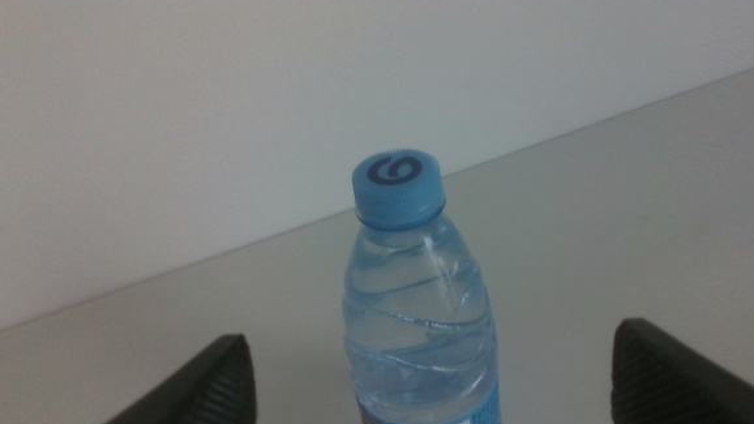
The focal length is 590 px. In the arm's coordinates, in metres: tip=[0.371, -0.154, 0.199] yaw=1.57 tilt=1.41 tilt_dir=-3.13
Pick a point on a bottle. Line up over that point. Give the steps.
Bottle: at (420, 330)
Where the gripper would land: below the image
Gap right in the image ~ -0.009 m
Gap up in the image ~ 0.083 m
Image right, in the arm's axes = (cos(yaw), sin(yaw)) = (cos(1.57), sin(1.57)) = (0.001, 1.000)
Image up, in the arm's axes = (-sin(yaw), cos(yaw)) = (-1.000, 0.001)
Move = gap right * image right + gap up * image up = -0.009 * (0.001, 1.000) + 0.083 * (-1.000, 0.001) = (-0.083, -0.009) m
Target = tip + move = (0.371, -0.154) + (-0.083, -0.009) = (0.288, -0.163) m
Length of the move = sqrt((-0.083)**2 + (-0.009)**2) = 0.083 m
Lined up already (within 0.02 m)? 0.083 >= 0.02, so no
